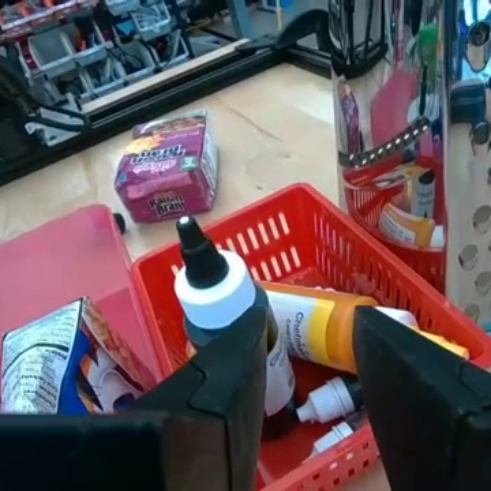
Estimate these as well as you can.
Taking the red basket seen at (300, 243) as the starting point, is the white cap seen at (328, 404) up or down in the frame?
Down
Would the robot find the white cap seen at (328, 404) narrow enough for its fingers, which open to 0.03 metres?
Yes
